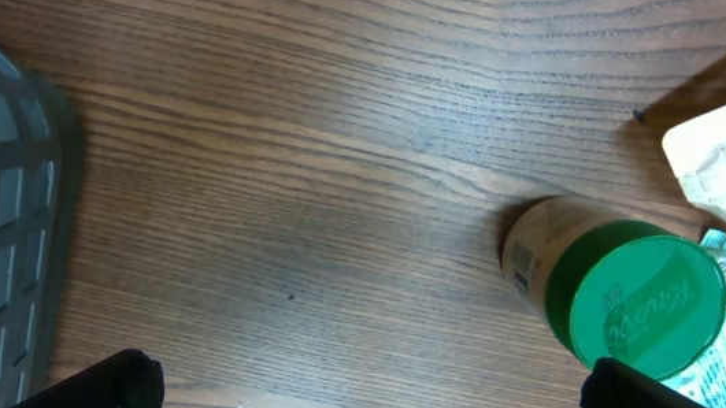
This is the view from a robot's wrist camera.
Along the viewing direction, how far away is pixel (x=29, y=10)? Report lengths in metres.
0.225 m
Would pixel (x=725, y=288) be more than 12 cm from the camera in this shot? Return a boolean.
true
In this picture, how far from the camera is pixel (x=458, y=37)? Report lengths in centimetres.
23.3 cm
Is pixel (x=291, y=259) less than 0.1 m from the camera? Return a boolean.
false
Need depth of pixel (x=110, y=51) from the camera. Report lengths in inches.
9.0 in
